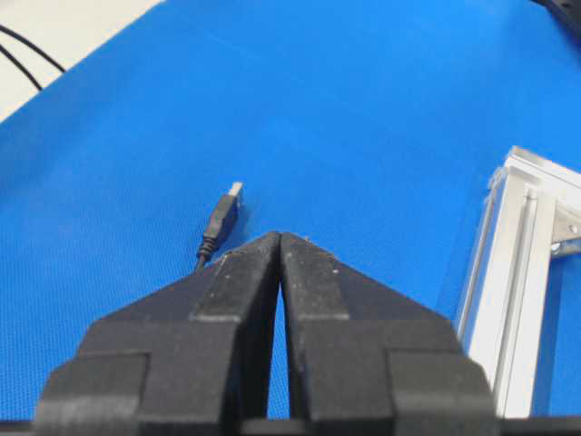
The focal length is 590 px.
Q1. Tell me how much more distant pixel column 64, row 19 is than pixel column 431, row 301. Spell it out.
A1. one hundred sixty-two millimetres

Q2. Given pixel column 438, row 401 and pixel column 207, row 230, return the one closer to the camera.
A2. pixel column 438, row 401

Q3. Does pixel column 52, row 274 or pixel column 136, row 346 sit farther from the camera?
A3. pixel column 52, row 274

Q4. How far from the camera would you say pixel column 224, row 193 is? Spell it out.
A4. two hundred eighty-five millimetres

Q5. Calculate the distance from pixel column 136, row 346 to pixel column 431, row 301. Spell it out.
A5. two hundred thirty-one millimetres

